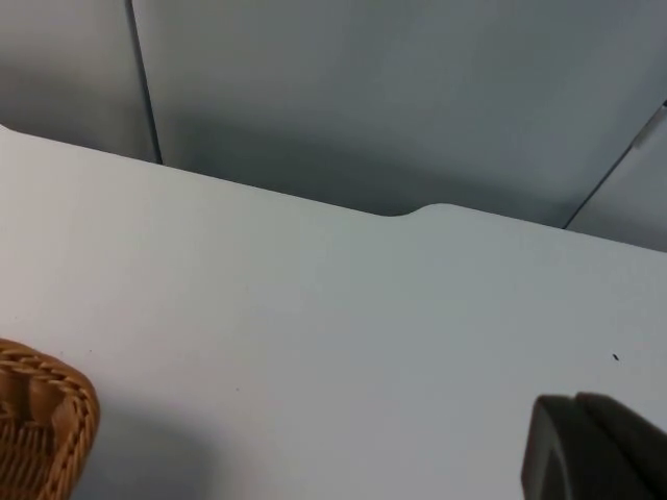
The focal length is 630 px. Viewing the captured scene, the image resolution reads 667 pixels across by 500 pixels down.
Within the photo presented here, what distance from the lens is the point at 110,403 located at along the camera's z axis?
17.60 inches

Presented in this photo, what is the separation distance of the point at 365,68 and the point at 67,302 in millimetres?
291

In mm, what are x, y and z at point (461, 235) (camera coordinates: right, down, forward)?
(113, -28, 559)

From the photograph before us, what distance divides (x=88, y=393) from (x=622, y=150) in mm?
436

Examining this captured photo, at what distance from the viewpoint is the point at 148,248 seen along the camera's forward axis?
51.2 cm

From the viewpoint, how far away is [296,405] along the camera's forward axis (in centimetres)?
46.3

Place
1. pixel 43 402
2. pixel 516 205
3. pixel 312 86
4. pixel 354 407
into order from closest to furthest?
pixel 43 402, pixel 354 407, pixel 312 86, pixel 516 205

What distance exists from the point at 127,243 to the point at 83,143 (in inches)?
8.59

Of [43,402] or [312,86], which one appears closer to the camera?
[43,402]

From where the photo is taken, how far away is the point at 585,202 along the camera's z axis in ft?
1.899

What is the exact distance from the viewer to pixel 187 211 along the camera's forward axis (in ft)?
1.752

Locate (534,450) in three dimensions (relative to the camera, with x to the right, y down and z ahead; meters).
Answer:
(0.037, 0.033, 0.117)

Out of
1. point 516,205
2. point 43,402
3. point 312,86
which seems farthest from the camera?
point 516,205

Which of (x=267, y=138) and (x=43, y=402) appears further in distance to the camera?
(x=267, y=138)

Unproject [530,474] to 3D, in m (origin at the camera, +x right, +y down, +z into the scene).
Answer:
(0.037, 0.038, 0.119)

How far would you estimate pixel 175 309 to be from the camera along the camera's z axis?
19.23 inches

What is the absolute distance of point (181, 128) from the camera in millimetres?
613

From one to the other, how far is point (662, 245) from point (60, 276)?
0.533m

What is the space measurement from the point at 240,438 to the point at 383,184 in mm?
286

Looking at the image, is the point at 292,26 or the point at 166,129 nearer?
the point at 292,26

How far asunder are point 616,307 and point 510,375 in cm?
12.2

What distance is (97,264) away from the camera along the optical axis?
1.639ft

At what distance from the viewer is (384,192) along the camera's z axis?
625 millimetres
